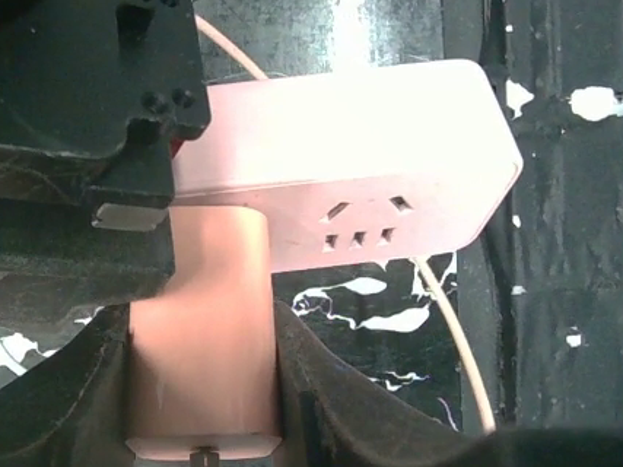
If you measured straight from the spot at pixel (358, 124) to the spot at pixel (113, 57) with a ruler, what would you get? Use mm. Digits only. 56
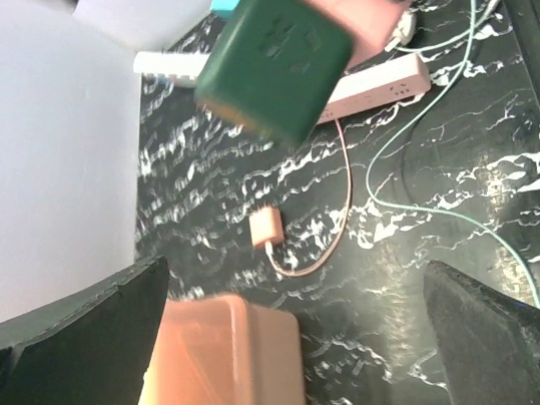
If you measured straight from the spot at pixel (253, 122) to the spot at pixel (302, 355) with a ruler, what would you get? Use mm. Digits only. 382
